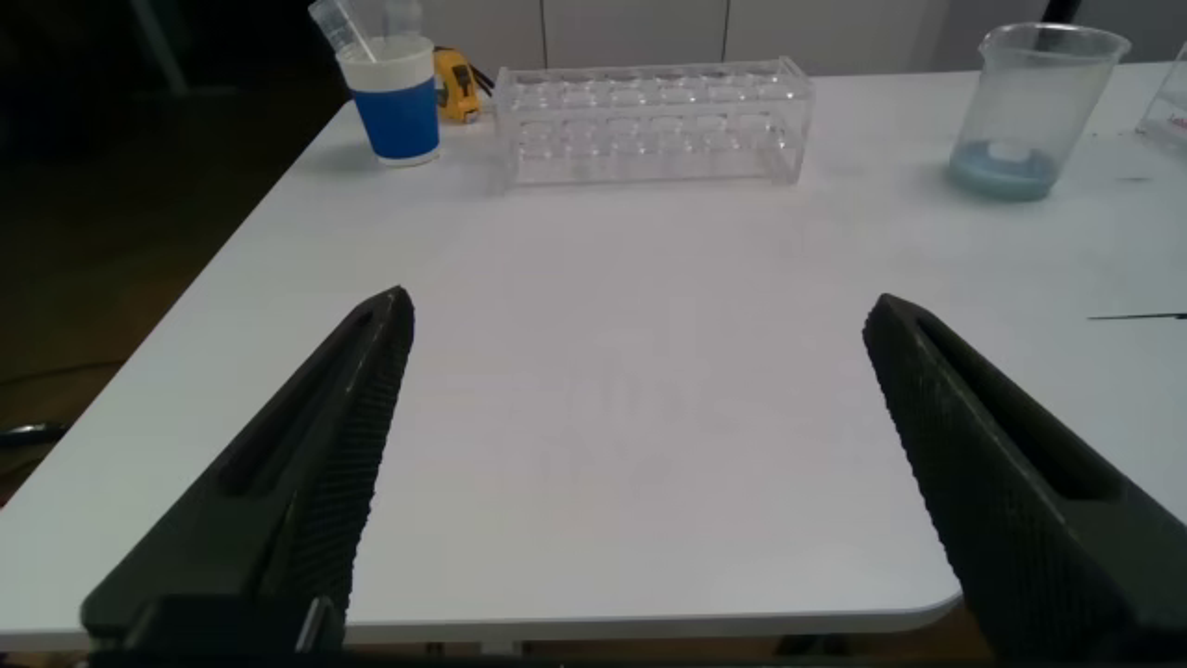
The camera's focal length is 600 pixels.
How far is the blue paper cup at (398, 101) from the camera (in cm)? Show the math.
Real size ≈ 6.3 cm
Edges: (360, 114), (432, 90)
Size in pixels = √((432 - 360)² + (114 - 90)²) = 76 px
Depth = focal length · real size / size in pixels = 600 · 6.3 / 76 = 49.7 cm
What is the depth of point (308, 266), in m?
0.412
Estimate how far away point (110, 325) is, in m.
1.612
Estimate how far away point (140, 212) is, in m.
2.086
